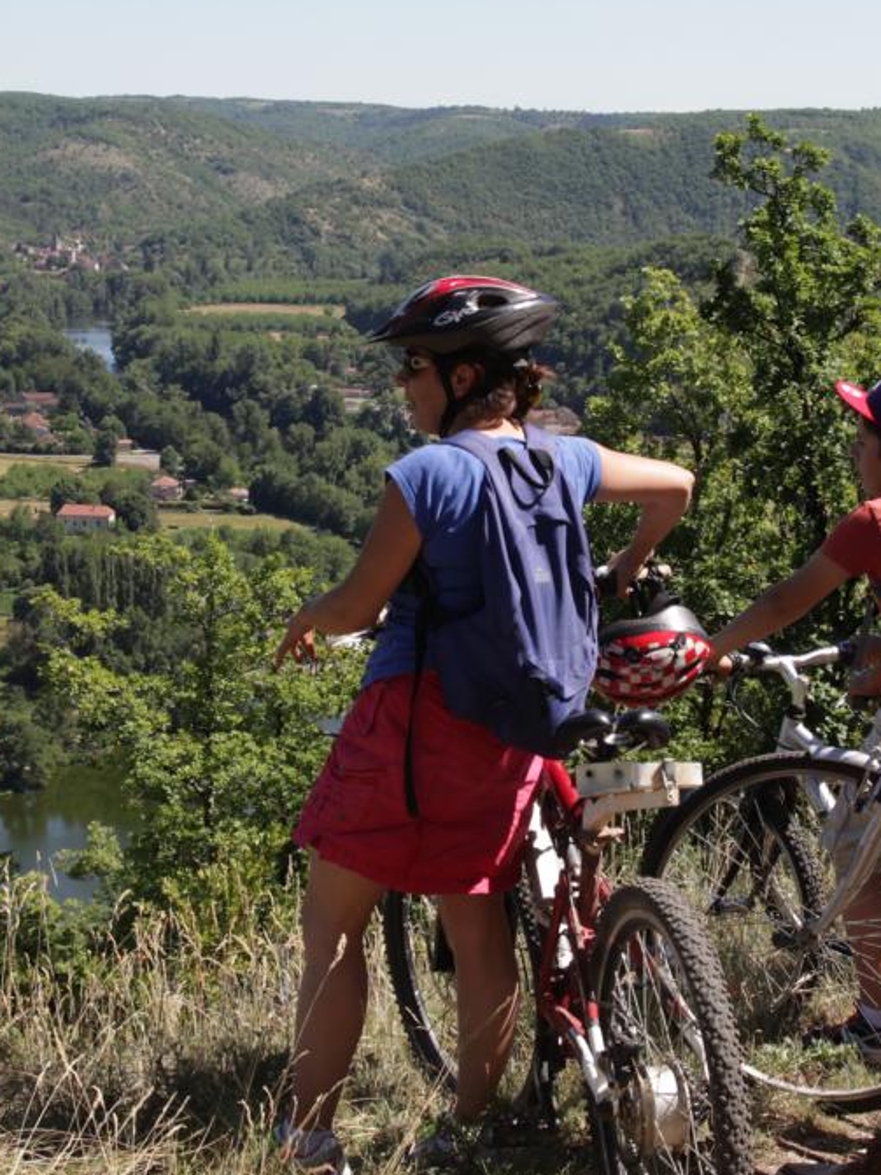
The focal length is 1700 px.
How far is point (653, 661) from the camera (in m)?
2.74
